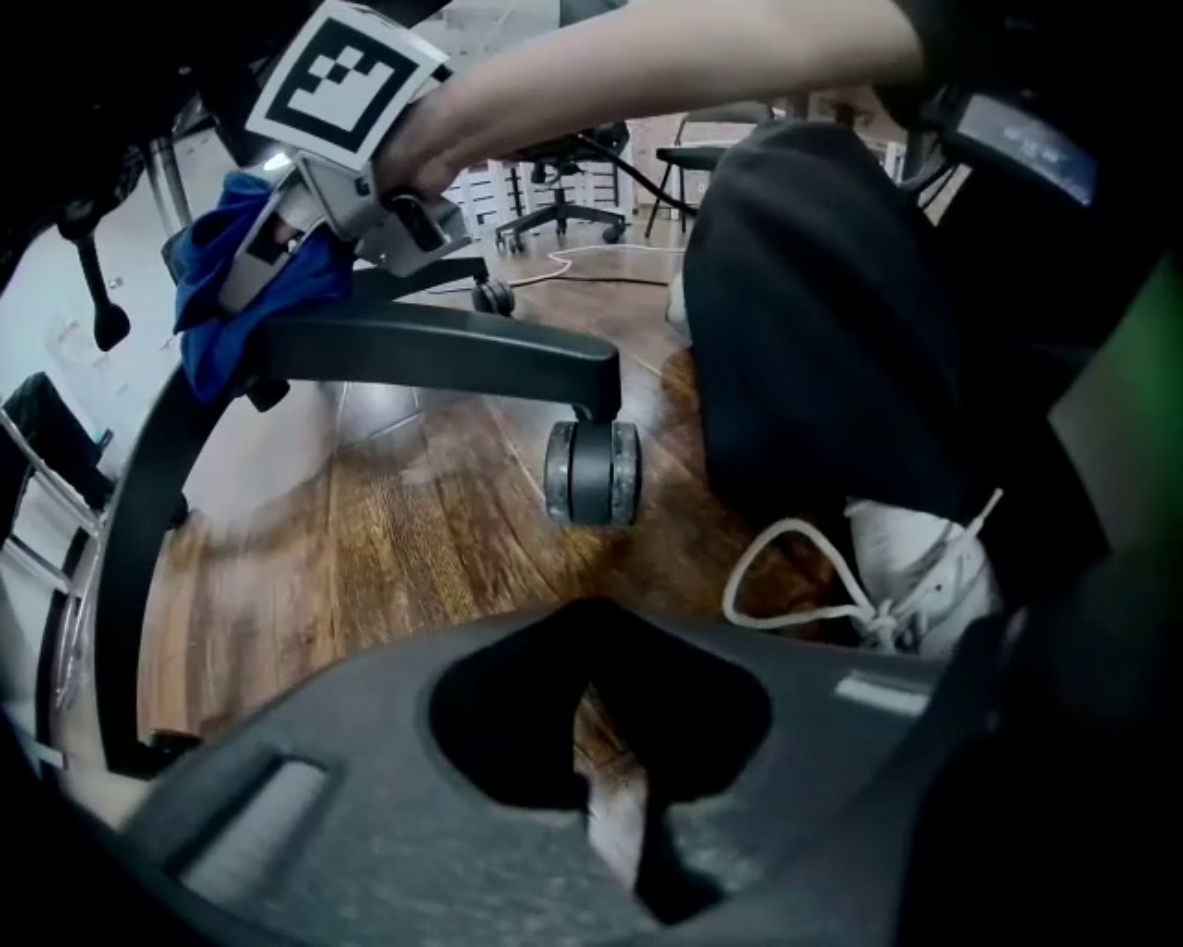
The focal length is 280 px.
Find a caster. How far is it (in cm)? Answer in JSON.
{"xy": [594, 470], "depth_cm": 13.0}
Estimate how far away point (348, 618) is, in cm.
13.4
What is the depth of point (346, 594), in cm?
14.4
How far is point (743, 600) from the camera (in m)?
0.14
